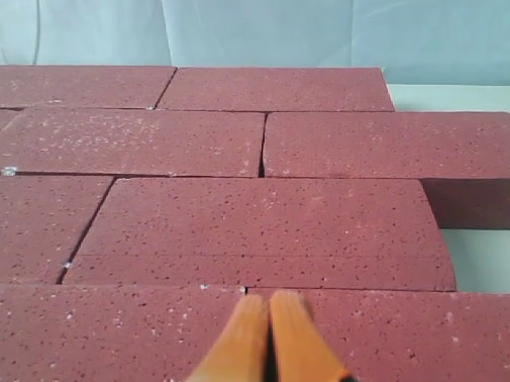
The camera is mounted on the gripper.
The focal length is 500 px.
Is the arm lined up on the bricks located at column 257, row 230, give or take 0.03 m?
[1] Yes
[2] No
2

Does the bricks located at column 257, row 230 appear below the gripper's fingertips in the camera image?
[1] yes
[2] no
2

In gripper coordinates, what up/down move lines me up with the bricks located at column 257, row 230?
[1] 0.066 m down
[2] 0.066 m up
1

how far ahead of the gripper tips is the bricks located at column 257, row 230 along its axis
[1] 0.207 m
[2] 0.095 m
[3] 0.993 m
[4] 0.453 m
1

